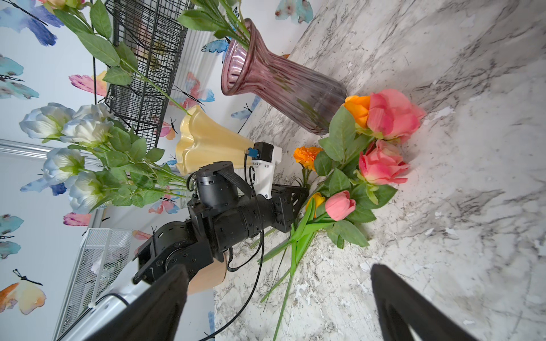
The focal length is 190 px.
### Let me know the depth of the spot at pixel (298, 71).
12 in

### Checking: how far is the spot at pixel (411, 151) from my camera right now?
10 in

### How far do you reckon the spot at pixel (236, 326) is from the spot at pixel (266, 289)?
7 in

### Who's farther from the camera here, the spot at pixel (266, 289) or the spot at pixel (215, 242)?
the spot at pixel (266, 289)

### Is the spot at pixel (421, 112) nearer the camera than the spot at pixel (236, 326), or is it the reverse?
the spot at pixel (421, 112)

